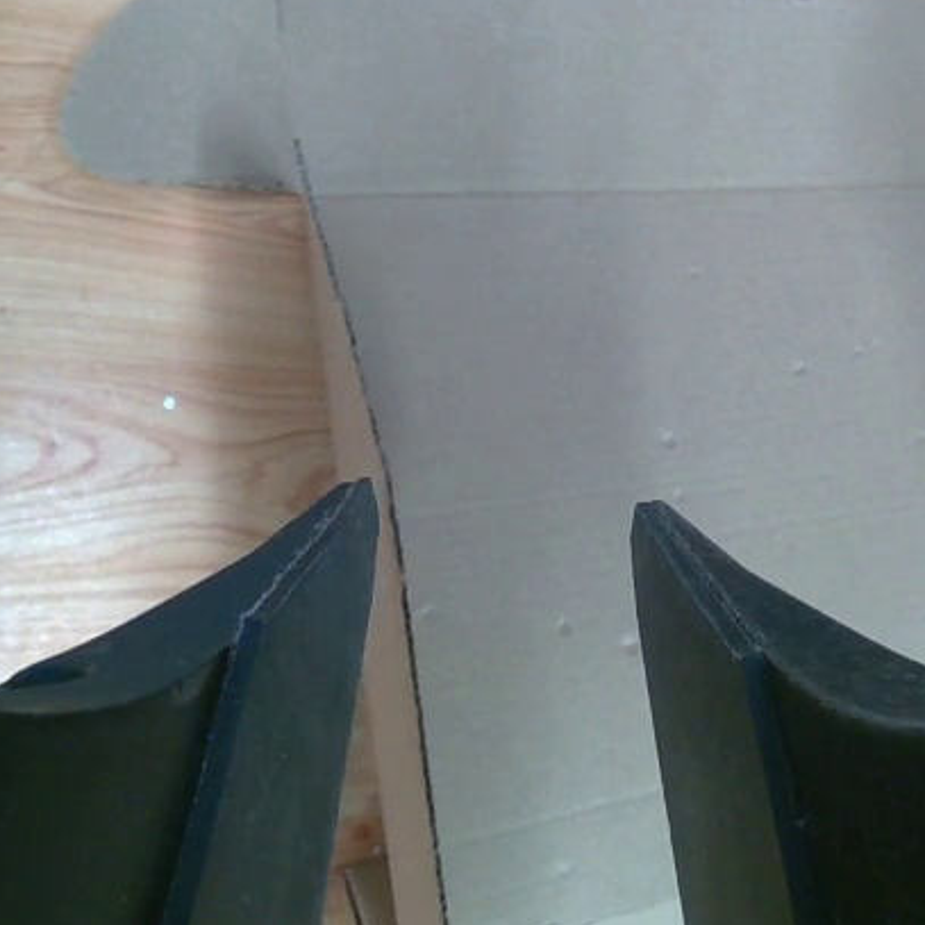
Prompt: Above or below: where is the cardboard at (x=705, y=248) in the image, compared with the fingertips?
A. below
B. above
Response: B

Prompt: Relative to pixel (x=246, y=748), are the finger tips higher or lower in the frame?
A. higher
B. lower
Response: A

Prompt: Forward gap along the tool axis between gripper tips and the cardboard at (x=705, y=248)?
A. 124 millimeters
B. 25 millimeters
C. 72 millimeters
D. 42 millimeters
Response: A

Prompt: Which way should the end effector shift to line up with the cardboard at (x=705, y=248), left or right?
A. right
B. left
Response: A

